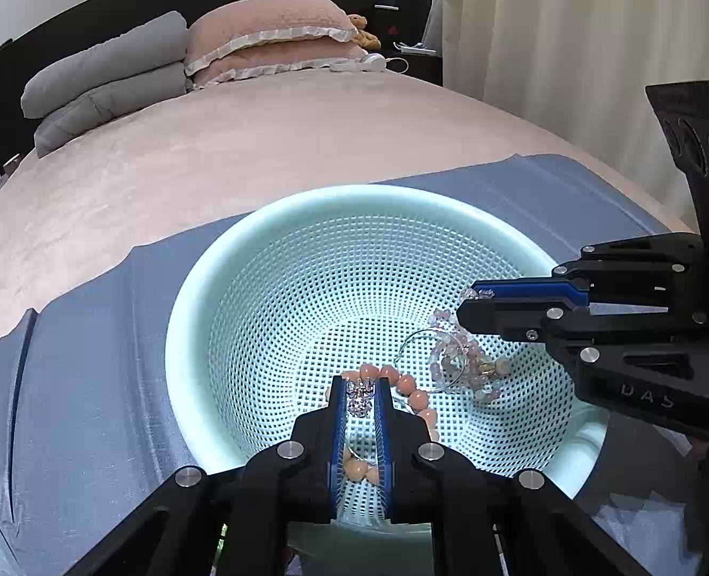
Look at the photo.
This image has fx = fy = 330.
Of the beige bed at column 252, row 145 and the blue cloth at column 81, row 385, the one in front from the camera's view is the blue cloth.
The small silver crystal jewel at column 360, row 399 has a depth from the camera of 7 inches.
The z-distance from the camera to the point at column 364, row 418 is 7 inches.
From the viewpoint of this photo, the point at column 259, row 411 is 7 inches away.
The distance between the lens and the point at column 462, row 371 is 8 inches.
